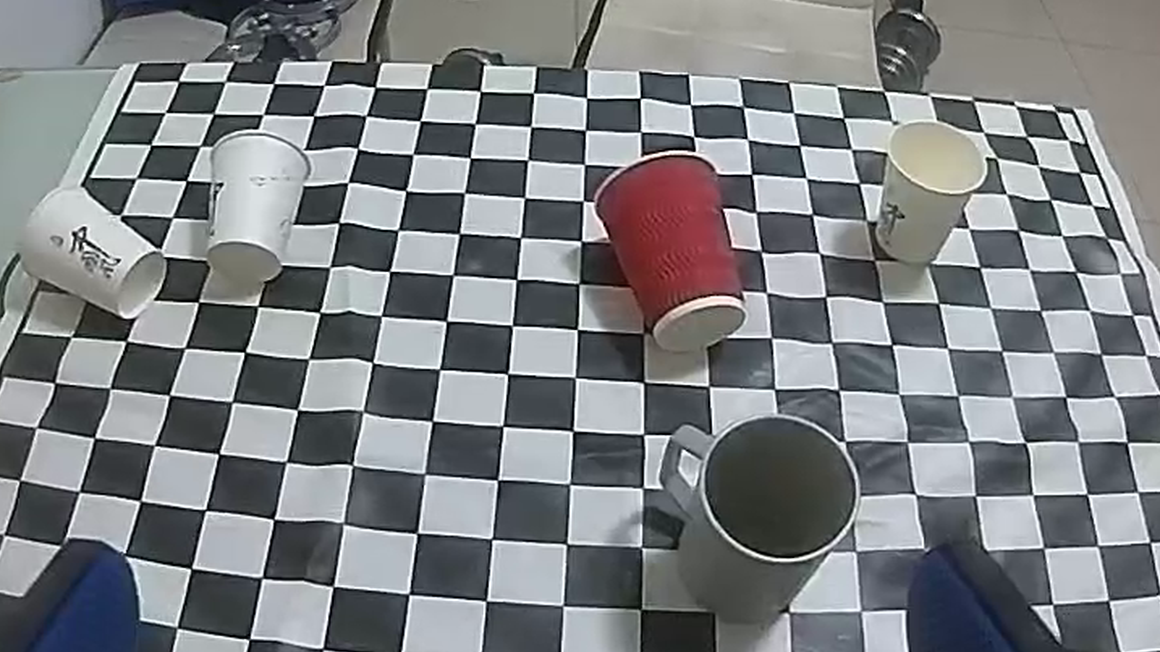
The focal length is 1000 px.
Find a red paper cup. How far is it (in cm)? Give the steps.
Pixel: (668, 254)
Opposite edges: (642, 157), (712, 345)
Span in pixels = √((712 − 642)² + (345 − 157)²) = 201 px
True span ≈ 12.7 cm
Distance from the camera = focal length × true span ÷ span in pixels = 1000 × 12.7 ÷ 201 = 63.2 cm
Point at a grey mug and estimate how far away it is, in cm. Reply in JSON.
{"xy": [762, 518], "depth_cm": 51.7}
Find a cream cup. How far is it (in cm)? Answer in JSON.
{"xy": [927, 190], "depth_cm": 62.2}
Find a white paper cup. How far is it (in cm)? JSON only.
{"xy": [91, 254], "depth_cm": 61.4}
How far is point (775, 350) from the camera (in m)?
0.638
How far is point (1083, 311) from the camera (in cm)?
65.8
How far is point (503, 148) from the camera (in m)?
0.756
